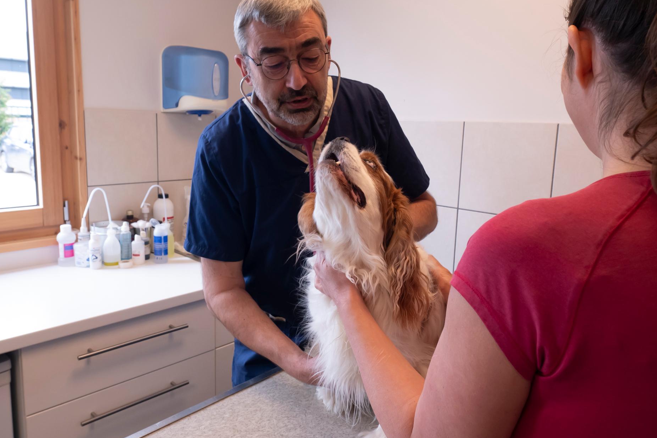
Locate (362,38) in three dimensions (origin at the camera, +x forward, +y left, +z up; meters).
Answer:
(2.42, -0.18, 0.91)

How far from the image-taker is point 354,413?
45.0 inches

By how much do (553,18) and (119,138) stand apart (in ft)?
7.03

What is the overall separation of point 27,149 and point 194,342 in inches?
47.7

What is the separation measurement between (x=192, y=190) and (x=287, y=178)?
0.91ft

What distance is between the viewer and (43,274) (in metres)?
2.39

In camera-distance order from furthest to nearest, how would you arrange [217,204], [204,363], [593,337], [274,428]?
[204,363], [217,204], [274,428], [593,337]

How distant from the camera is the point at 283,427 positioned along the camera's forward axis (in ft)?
3.65

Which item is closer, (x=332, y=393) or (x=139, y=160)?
(x=332, y=393)

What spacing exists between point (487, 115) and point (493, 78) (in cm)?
15

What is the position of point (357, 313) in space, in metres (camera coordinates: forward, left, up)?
(0.87, -0.06, -0.17)

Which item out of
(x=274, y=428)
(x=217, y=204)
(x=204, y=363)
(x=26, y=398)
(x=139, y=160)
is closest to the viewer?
(x=274, y=428)

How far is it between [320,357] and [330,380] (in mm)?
70

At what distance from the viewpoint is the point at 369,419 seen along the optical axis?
1.12 metres

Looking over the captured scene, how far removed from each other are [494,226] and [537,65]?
156cm

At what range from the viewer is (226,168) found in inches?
56.4

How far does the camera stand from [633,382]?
0.42 m

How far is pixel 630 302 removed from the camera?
406 millimetres

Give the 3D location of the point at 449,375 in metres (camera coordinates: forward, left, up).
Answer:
(0.52, -0.13, -0.17)

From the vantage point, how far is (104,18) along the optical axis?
254 centimetres

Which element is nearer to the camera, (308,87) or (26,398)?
(308,87)

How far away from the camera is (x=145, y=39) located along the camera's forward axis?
2.69 meters
